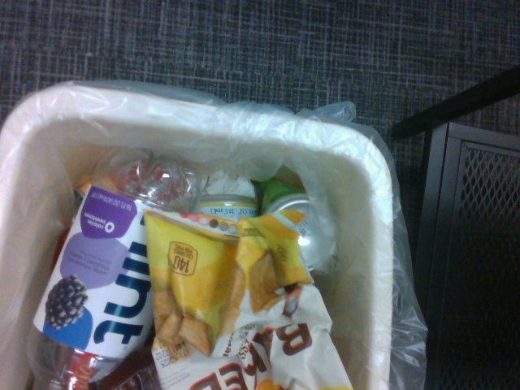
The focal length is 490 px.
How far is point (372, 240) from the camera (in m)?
0.31
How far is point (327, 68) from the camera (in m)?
0.76
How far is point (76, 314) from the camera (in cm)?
30.2
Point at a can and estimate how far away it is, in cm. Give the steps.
Position in the image: (233, 207)
Edges: (200, 201), (258, 212)
Size in the image = sqrt((258 - 200)^2 + (212 - 201)^2) = 59 px
Physical size ≈ 4.8 cm
Depth = focal length * physical size / size in the image = 490 * 4.8 / 59 = 39.9 cm
